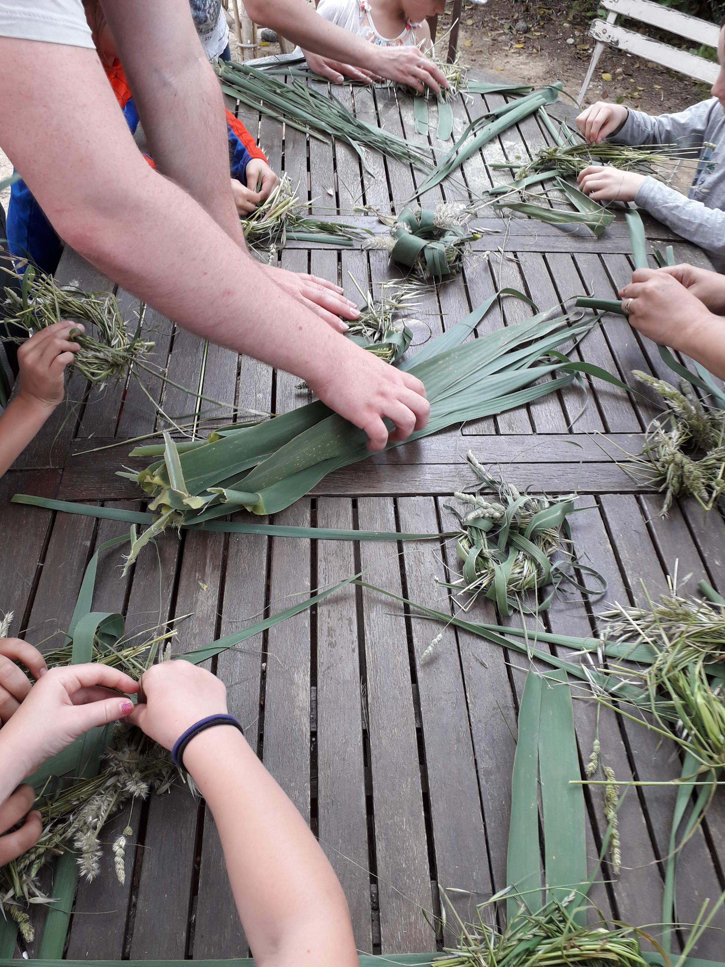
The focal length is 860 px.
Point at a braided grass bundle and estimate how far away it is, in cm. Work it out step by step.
Location: (607, 157)
Opposite edges: (516, 172), (694, 159)
Size in pixels = sqrt((694 - 516)^2 + (172 - 159)^2) = 178 px
Real size ≈ 32.7 cm
Depth = focal length * real size / size in pixels = 860 * 32.7 / 178 = 158.0 cm
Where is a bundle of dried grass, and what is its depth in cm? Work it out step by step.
Location: (292, 221)
Opposite edges: (243, 219), (362, 233)
Size in pixels = sqrt((362 - 243)^2 + (233 - 219)^2) = 120 px
Real size ≈ 20.0 cm
Depth = focal length * real size / size in pixels = 860 * 20.0 / 120 = 143.3 cm
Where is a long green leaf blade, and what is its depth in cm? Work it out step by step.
Location: (525, 805)
Opposite edges: (509, 925), (531, 672)
Size in pixels = sqrt((531 - 509)^2 + (925 - 672)^2) = 254 px
Real size ≈ 26.2 cm
Depth = focal length * real size / size in pixels = 860 * 26.2 / 254 = 88.7 cm
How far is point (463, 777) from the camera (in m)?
0.908
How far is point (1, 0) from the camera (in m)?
0.785
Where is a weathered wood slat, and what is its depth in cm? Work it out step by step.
Location: (406, 482)
Opposite edges: (58, 491), (643, 486)
Size in pixels = sqrt((643 - 58)^2 + (491 - 486)^2) = 585 px
Real size ≈ 76.5 cm
Depth = focal length * real size / size in pixels = 860 * 76.5 / 585 = 112.5 cm
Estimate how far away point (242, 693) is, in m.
0.952
